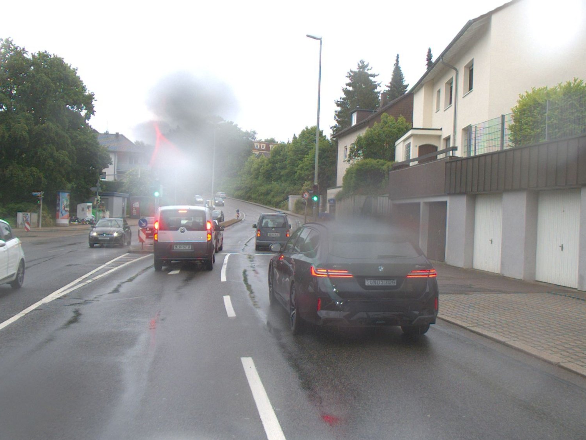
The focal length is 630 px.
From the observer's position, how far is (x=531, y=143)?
17711mm

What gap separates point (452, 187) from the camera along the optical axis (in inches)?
859

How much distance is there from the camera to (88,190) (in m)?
71.5

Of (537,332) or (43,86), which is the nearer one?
(537,332)

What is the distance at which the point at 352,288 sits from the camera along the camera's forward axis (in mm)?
7324

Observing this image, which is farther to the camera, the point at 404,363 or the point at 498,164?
the point at 498,164

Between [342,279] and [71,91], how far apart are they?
6926 cm

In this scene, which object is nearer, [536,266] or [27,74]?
[536,266]

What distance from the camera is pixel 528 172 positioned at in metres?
16.8

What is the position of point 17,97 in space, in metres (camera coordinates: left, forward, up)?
(28.00, 63.55, 11.84)

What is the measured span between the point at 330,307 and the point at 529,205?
436 inches

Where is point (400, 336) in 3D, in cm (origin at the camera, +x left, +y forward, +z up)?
(-127, 745, -131)

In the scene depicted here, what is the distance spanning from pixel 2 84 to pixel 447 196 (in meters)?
48.6

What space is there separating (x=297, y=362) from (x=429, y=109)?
100 ft

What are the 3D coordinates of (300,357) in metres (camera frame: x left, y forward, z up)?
(-0.09, 7.23, -1.51)

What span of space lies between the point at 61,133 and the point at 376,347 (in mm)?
60518

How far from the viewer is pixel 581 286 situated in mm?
14640

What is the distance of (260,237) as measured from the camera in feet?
100.0

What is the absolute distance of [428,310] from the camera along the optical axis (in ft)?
25.0

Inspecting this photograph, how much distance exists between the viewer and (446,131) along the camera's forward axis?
3221 centimetres

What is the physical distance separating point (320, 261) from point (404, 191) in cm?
2079

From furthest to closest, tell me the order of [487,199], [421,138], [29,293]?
[421,138], [487,199], [29,293]

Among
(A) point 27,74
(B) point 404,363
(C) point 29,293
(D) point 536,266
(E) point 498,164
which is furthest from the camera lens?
(A) point 27,74
